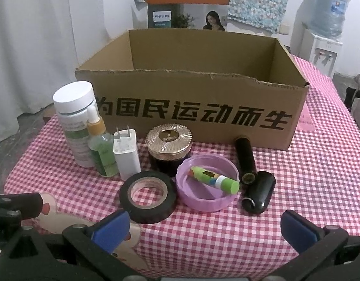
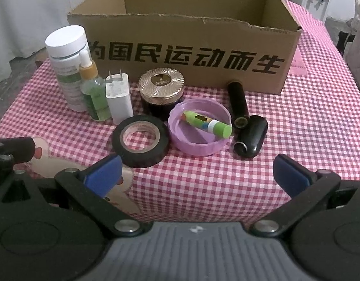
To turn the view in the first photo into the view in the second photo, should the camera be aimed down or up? Down
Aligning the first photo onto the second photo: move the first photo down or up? Up
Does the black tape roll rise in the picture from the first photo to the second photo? Yes
